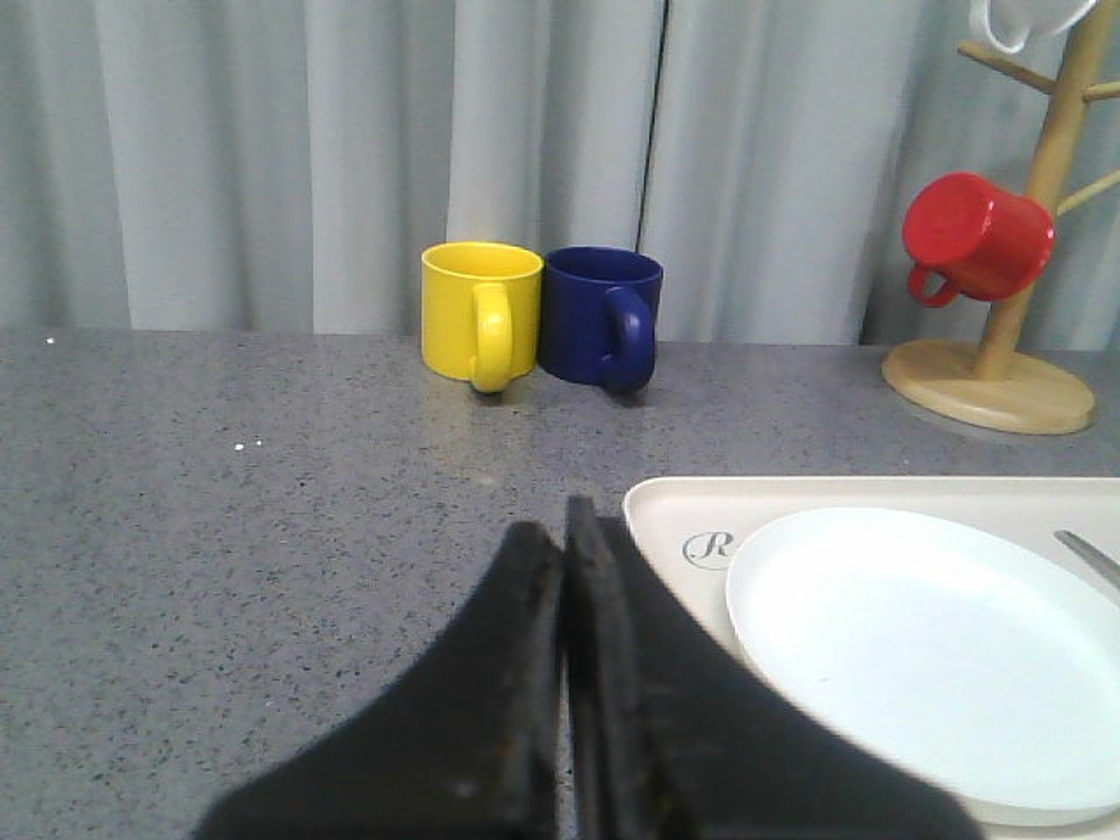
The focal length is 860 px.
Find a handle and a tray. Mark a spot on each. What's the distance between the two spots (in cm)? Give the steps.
Handle: pixel (627, 368), depth ≈ 58.1 cm
Tray: pixel (690, 520), depth ≈ 47.3 cm
Gap across the image ≈ 8.9 cm
Depth gap = 58.1 - 47.3 = 10.8 cm
Distance = √(gap across the image² + depth gap²) = √(8.9² + 10.8²) = 14.0 cm
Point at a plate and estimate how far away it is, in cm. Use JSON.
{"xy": [928, 637], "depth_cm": 39.5}
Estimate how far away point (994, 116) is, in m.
0.68
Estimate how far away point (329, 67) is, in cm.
59.9
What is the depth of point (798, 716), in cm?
7.0
